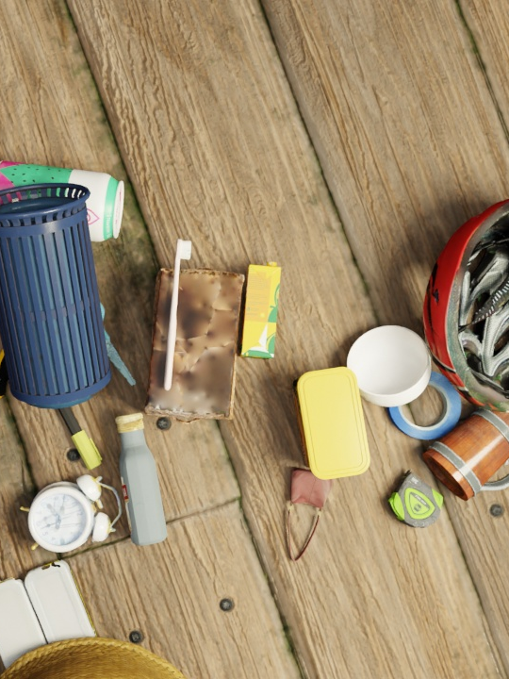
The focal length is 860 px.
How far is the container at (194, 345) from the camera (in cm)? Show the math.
Opposite edges: (201, 268), (187, 421)
Real size across the view ≈ 19.3 cm
Size in the image = √((201 − 187)² + (421 − 268)²) = 154 px
Depth = focal length × real size ÷ size in the image = 860 × 19.3 ÷ 154 = 107.8 cm
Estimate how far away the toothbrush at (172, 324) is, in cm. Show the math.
Opposite edges: (185, 239), (163, 387)
Real size across the view ≈ 17.8 cm
Size in the image = √((185 − 163)² + (387 − 239)²) = 150 px
Depth = focal length × real size ÷ size in the image = 860 × 17.8 ÷ 150 = 102.1 cm
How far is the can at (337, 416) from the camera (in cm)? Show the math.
Opposite edges: (324, 368), (341, 478)
Real size across the view ≈ 14.0 cm
Size in the image = √((341 − 324)² + (478 − 368)²) = 111 px
Depth = focal length × real size ÷ size in the image = 860 × 14.0 ÷ 111 = 108.5 cm
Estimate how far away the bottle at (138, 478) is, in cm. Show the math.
Opposite edges: (130, 413), (150, 544)
Real size across the view ≈ 16.9 cm
Size in the image = √((150 − 130)² + (544 − 413)²) = 133 px
Depth = focal length × real size ÷ size in the image = 860 × 16.9 ÷ 133 = 109.3 cm
